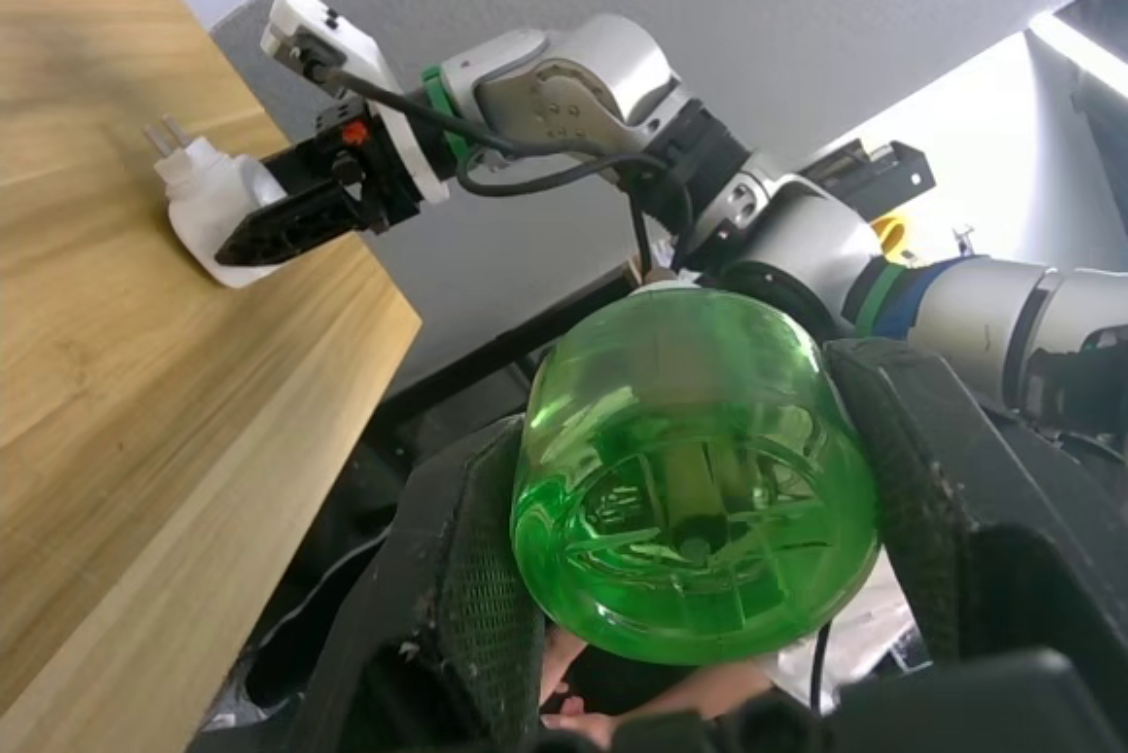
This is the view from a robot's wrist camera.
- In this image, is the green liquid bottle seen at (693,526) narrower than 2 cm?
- no
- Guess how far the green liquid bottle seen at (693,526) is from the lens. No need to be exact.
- 0.09 m
